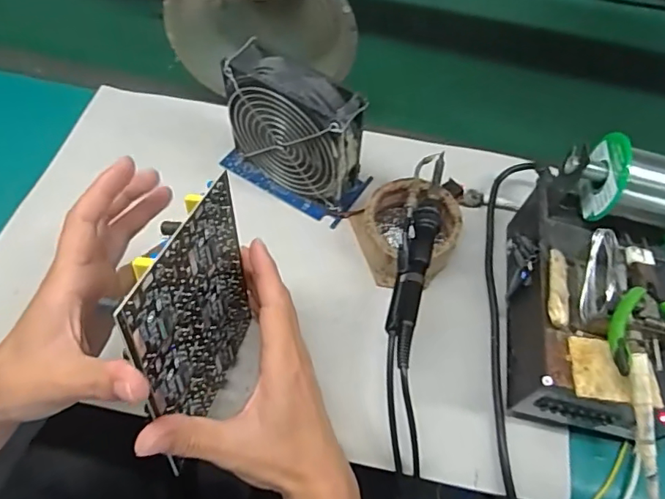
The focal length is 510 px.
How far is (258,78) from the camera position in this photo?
0.41m

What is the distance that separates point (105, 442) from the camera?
0.59 metres

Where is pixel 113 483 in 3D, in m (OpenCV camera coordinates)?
(-0.235, 0.251, 0.572)

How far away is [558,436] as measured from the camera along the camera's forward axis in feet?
1.26

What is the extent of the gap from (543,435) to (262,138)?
336mm

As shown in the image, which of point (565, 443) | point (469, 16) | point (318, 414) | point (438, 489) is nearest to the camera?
point (318, 414)

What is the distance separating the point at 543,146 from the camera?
55.6 centimetres

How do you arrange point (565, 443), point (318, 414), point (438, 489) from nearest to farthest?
point (318, 414)
point (565, 443)
point (438, 489)

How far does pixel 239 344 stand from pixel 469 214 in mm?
249

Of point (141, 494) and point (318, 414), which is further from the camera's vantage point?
point (141, 494)

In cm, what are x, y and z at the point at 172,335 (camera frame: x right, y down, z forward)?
(-9.1, 4.9, 29.8)

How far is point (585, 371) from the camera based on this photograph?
33.3cm

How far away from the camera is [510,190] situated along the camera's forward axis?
51.3 centimetres

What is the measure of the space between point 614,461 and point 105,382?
0.36 meters

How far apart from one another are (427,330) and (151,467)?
0.36m

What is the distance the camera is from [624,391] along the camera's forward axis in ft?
1.07

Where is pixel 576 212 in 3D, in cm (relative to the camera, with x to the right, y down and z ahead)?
(20.2, -3.0, 41.2)

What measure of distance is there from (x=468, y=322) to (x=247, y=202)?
23.6cm

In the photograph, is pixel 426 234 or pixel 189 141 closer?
pixel 426 234

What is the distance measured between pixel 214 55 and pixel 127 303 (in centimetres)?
34.2

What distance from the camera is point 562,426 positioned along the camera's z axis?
0.39 m

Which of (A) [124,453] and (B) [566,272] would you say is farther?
(A) [124,453]

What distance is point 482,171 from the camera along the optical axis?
0.52 metres
